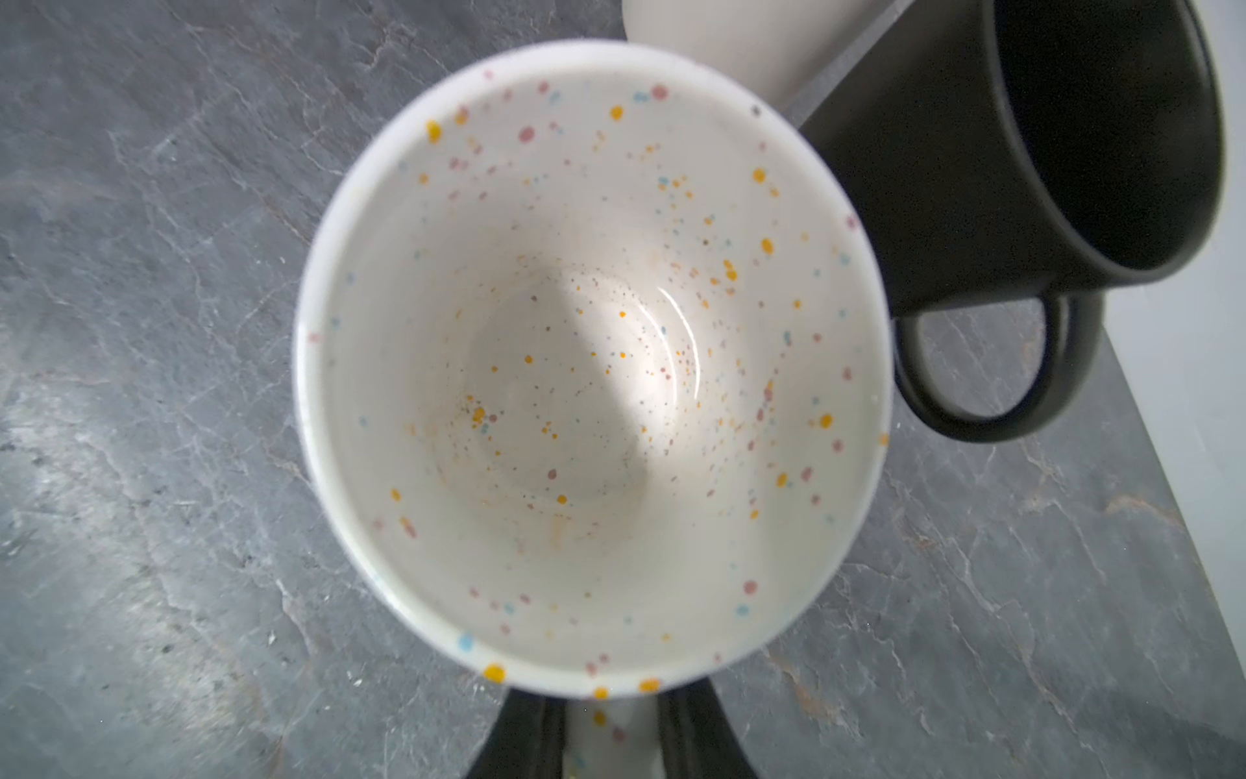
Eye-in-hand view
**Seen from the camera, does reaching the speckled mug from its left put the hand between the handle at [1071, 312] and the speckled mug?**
no

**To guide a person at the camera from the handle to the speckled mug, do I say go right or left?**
left

